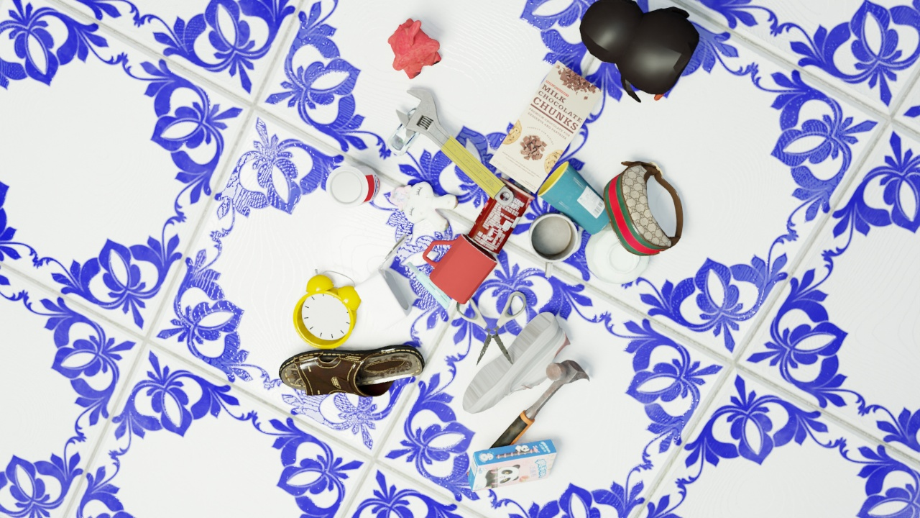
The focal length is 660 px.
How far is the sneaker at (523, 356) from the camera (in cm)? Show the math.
Edge pixels: (468, 413), (560, 324)
Physical span parallel to the image plane ≈ 23.1 cm
Span in the image = √((560 - 468)² + (413 - 324)²) = 128 px
Depth = focal length × physical span / span in the image = 660 × 23.1 / 128 = 119.1 cm
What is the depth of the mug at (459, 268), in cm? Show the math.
Edge pixels: (430, 243), (481, 284)
Physical span parallel to the image plane ≈ 11.6 cm
Span in the image = √((481 - 430)² + (284 - 243)²) = 65 px
Depth = focal length × physical span / span in the image = 660 × 11.6 / 65 = 117.8 cm
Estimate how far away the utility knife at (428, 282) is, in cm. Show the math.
Edge pixels: (407, 262), (449, 307)
Physical span parallel to the image plane ≈ 11.1 cm
Span in the image = √((449 - 407)² + (307 - 262)²) = 62 px
Depth = focal length × physical span / span in the image = 660 × 11.1 / 62 = 118.2 cm
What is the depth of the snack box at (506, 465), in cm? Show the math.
Edge pixels: (468, 472), (556, 457)
Physical span parallel to the image plane ≈ 16.3 cm
Span in the image = √((556 - 468)² + (472 - 457)²) = 89 px
Depth = focal length × physical span / span in the image = 660 × 16.3 / 89 = 120.9 cm
